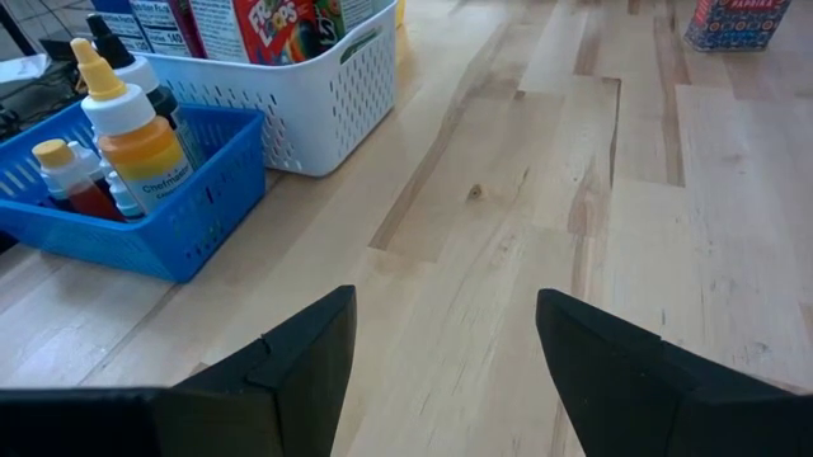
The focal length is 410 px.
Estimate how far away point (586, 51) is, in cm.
42.5
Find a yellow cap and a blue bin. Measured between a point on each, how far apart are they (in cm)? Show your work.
Yellow cap: at (106, 86), depth ≈ 19.0 cm
Blue bin: at (161, 246), depth ≈ 20.7 cm
Offset across the image ≈ 7.7 cm
Depth offset = 20.7 - 19.0 = 1.7 cm
Total distance = √(offset across the image² + depth offset²) = √(7.7² + 1.7²) = 7.9 cm
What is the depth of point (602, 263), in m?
0.224
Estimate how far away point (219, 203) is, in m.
0.239
